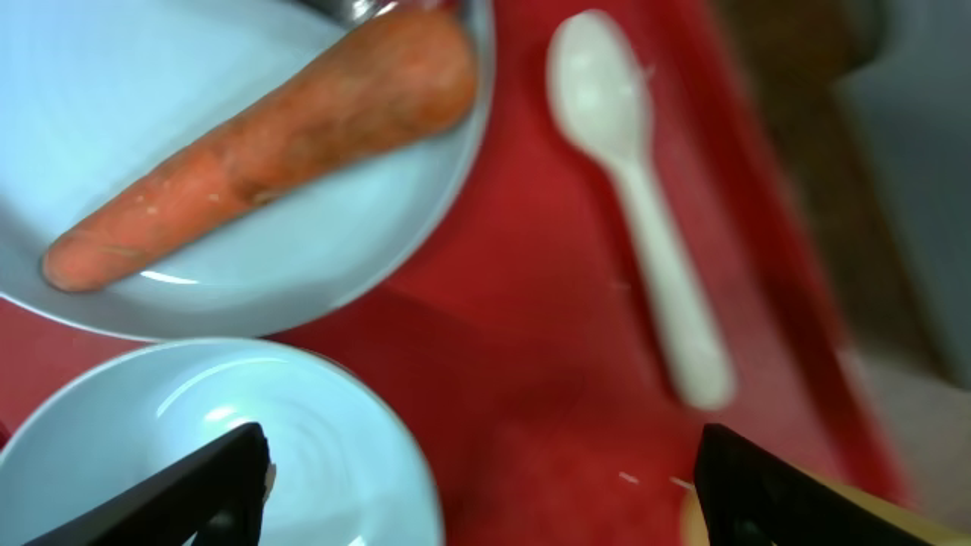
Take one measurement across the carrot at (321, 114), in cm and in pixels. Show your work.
Physical size ≈ 13.2 cm
Opposite edges: (61, 235), (471, 45)
Size in pixels = √((471 − 61)² + (235 − 45)²) = 452 px
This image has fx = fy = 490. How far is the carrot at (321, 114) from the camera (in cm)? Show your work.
Depth = focal length × physical size / size in pixels = 490 × 13.2 / 452 = 14.3 cm
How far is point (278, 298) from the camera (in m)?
0.166
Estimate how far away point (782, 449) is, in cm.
20.9
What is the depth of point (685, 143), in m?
0.191
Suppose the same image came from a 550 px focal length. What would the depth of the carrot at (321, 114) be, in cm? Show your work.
Depth = focal length × physical size / size in pixels = 550 × 13.2 / 452 = 16.1 cm
